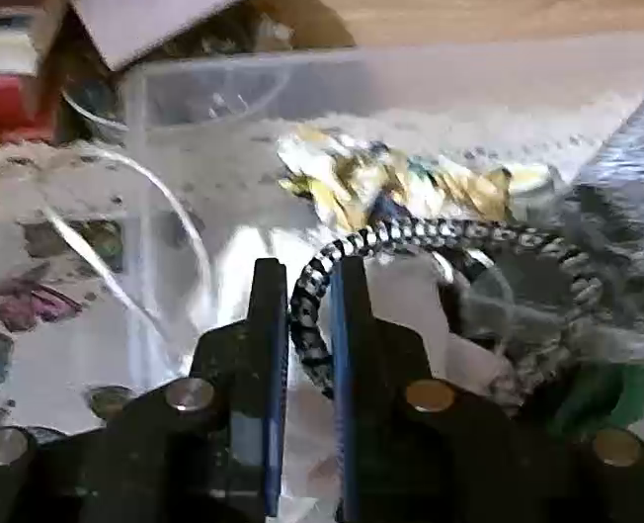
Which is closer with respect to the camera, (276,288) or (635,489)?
(635,489)

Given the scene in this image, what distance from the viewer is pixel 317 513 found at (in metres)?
0.17

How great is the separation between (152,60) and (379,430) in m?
0.21

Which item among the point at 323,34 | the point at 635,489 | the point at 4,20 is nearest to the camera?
the point at 635,489

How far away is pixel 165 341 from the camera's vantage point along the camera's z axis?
12.9 cm

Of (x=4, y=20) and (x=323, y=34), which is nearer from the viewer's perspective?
(x=4, y=20)

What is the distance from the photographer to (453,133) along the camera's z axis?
273 mm

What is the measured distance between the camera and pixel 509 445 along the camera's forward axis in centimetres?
7.7

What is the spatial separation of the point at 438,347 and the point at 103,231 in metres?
0.15

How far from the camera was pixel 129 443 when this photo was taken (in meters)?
0.08

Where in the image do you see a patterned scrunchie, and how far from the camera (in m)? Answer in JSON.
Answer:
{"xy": [410, 177], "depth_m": 0.159}

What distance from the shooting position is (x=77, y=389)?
18.6 centimetres

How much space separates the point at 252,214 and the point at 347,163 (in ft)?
0.10

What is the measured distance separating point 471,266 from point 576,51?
138mm

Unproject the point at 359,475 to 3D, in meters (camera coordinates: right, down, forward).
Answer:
(0.005, 0.029, 0.077)

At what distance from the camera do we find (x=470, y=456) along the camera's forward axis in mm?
75

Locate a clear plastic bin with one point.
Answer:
(392, 69)

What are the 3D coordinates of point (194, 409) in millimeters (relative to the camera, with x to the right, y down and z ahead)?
(-18, 22, 83)

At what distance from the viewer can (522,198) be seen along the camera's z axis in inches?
6.16
